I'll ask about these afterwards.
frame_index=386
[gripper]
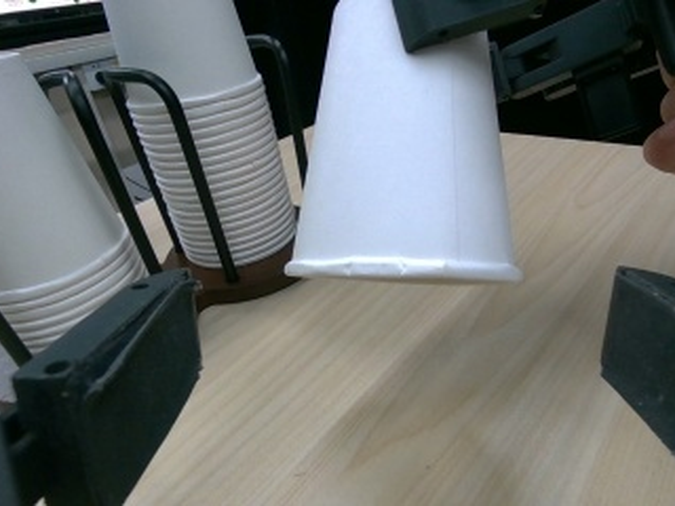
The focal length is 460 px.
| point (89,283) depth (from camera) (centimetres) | 21 |
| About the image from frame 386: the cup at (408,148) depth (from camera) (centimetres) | 13 |
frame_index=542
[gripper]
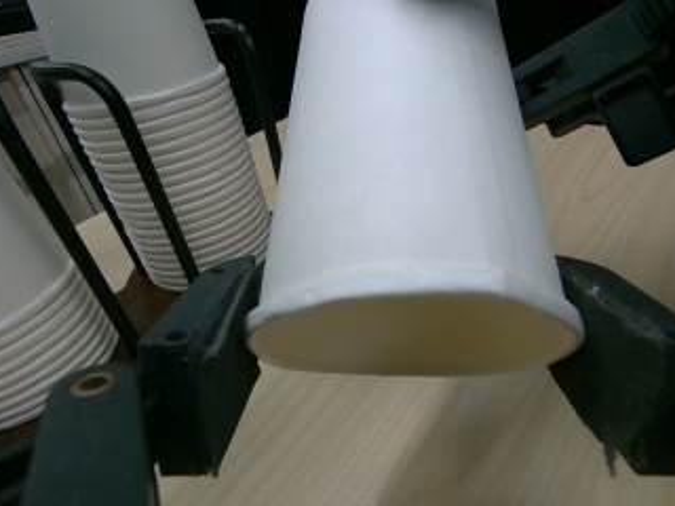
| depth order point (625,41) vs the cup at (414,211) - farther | point (625,41) |
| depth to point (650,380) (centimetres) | 6 |
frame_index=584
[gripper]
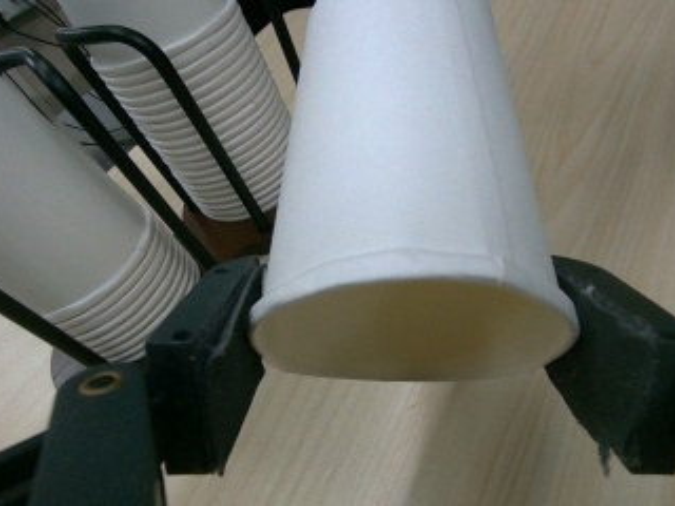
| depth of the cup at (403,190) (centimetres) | 6 |
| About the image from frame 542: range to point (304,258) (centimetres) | 7 |
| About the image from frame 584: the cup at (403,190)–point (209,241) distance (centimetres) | 22 |
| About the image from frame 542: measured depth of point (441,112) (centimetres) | 7 |
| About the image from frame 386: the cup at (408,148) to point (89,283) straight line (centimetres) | 16 |
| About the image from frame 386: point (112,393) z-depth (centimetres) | 6 |
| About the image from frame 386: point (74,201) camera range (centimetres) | 21 |
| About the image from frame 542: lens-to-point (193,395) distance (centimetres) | 7 |
